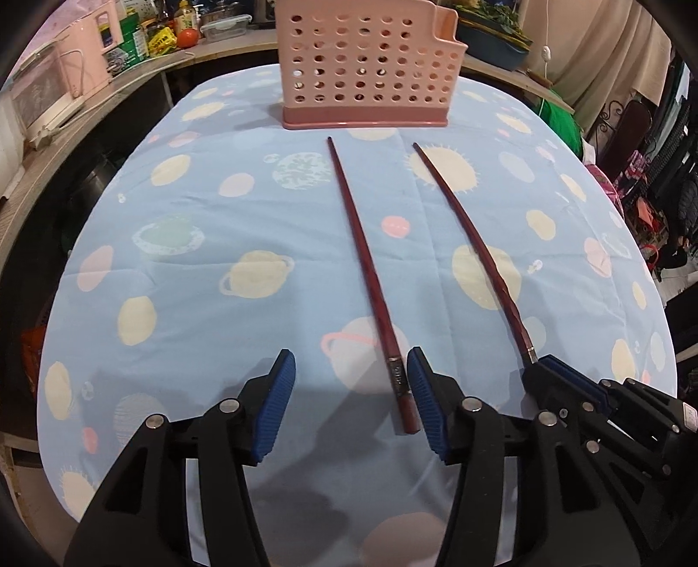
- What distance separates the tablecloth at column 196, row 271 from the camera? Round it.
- About 15 cm.
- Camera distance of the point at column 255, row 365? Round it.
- About 13 cm.
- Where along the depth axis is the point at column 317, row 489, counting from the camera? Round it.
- About 10 cm.
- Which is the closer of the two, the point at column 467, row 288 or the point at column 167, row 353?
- The point at column 167, row 353.
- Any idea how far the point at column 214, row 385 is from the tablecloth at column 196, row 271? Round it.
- About 7 cm.
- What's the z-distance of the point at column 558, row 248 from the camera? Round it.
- About 18 cm.
